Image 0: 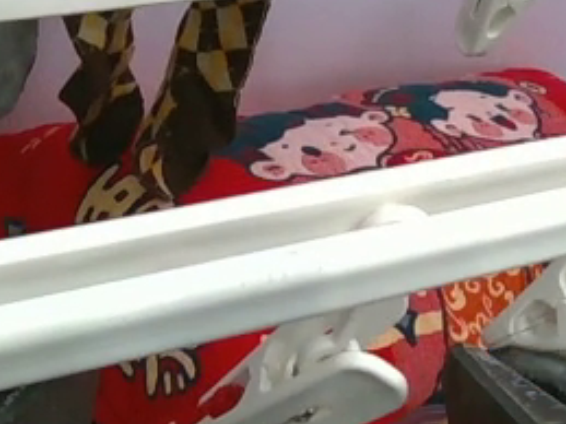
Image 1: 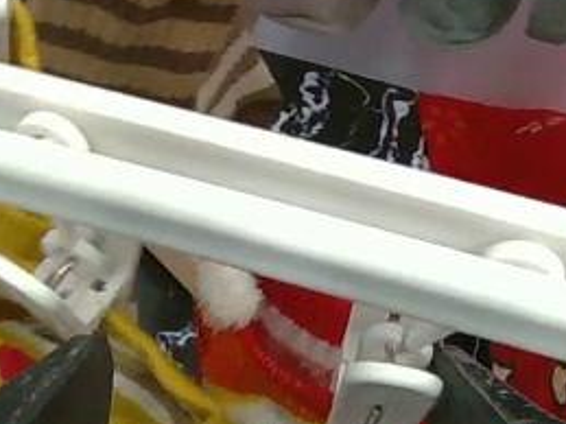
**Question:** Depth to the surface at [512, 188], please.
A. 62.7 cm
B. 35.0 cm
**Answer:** A

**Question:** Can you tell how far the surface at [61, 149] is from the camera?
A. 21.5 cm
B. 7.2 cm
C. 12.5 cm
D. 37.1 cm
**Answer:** C

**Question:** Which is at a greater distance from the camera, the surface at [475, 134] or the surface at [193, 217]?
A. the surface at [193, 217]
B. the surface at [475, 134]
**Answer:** B

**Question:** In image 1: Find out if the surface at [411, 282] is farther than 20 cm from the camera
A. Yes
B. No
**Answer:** B

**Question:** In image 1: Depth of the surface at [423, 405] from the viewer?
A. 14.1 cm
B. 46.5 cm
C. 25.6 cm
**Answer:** A

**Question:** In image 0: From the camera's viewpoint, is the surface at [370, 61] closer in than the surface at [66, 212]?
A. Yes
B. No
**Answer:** B

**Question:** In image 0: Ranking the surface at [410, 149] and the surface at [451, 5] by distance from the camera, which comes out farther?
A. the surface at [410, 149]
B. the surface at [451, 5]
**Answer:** B

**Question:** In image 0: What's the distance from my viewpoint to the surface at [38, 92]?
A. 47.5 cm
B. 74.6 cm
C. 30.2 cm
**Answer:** B

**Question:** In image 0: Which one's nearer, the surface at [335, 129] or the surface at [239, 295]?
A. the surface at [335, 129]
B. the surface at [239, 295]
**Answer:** B

